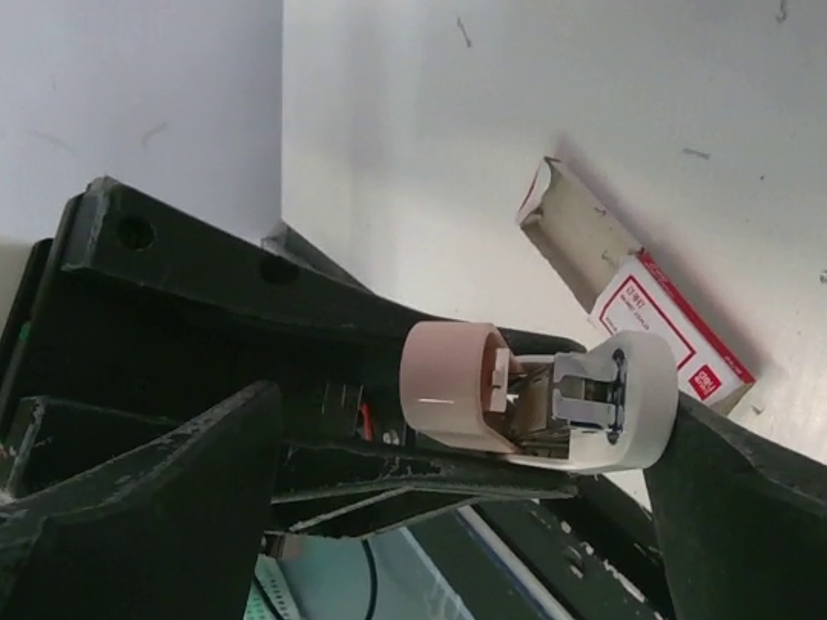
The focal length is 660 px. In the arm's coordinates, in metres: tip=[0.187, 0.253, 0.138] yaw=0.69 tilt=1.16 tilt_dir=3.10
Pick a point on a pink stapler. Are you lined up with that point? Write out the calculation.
Pink stapler: pixel (531, 393)
Where the gripper would land if it went straight down: (813, 319)
Gap right in the image ≈ 0.017 m (measured in the arm's xy plane; from this camera angle, the point appears left of the landing spot)
Gap up in the image ≈ 0.003 m
Image right, in the arm's axes = (cos(yaw), sin(yaw)) = (cos(0.69), sin(0.69)) = (0.771, 0.637)
Image up, in the arm's axes = (-sin(yaw), cos(yaw)) = (-0.637, 0.771)
Move = gap right * image right + gap up * image up = 0.017 * (0.771, 0.637) + 0.003 * (-0.637, 0.771) = (0.011, 0.013) m
Target = tip + move = (0.187, 0.253) + (0.011, 0.013) = (0.198, 0.266) m
Distance to move = sqrt(0.011^2 + 0.013^2) = 0.017 m
Lined up (within 0.02 m)? 0.017 < 0.02, so yes
